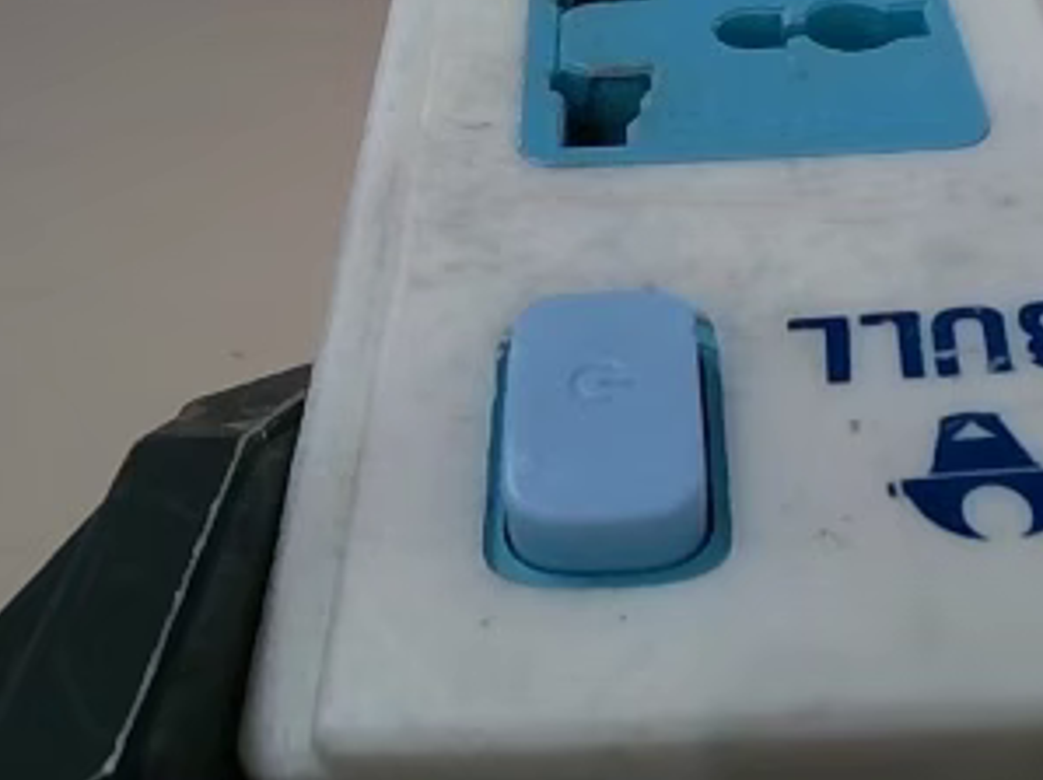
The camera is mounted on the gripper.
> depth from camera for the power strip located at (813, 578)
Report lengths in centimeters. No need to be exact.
About 7 centimeters
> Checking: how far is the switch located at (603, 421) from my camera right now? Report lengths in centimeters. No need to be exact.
About 7 centimeters
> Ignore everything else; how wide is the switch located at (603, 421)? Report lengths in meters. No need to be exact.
About 0.01 meters
